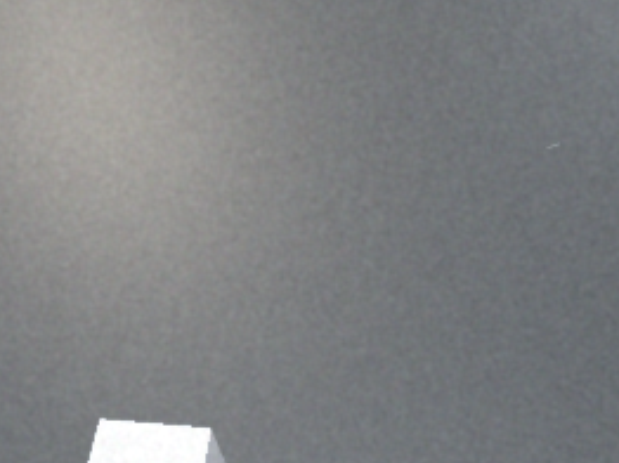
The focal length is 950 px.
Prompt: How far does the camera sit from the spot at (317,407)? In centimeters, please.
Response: 28.2 cm from the camera.

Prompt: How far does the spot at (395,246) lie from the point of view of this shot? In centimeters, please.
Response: The depth is 31.3 cm.

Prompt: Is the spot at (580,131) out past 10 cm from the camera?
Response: yep

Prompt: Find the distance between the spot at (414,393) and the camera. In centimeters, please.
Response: 28.2 cm from the camera.

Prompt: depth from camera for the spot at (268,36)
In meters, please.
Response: 0.377 m.

